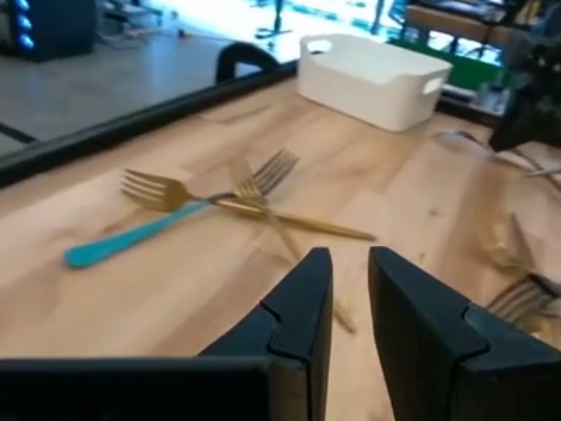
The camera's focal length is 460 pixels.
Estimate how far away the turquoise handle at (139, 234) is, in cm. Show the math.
Physical span ≈ 9.0 cm
Endpoints: (65, 262), (182, 219)
Span in the image = √((182 − 65)² + (262 − 219)²) = 125 px
Distance from the camera = focal length × physical span / span in the image = 460 × 9.0 / 125 = 33.1 cm
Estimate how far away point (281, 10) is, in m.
3.948
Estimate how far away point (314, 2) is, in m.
3.813
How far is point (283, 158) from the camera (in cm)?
46.1
